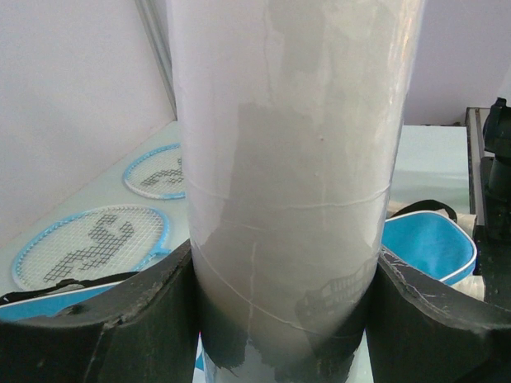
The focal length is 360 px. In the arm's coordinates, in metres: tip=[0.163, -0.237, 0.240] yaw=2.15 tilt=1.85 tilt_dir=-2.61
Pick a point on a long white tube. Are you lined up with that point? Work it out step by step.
Long white tube: at (293, 68)
Spot straight below the gripper: below the picture
Error right in the picture ≈ 0.015 m
Error up in the picture ≈ -0.045 m (measured in the arm's xy plane; from this camera angle, the point appears above the landing spot)
Picture right, in the arm's axes = (cos(yaw), sin(yaw)) = (cos(2.15), sin(2.15)) = (-0.547, 0.837)
Picture up, in the arm's axes = (-sin(yaw), cos(yaw)) = (-0.837, -0.547)
Move = error right · picture right + error up · picture up = 0.015 · (-0.547, 0.837) + (-0.045) · (-0.837, -0.547) = (0.029, 0.037) m
Target = tip + move = (0.163, -0.237) + (0.029, 0.037) = (0.192, -0.200) m
Distance to move = √(0.029² + 0.037²) = 0.047 m
Lined up (within 0.02 m)? 0.047 ≥ 0.02, so no
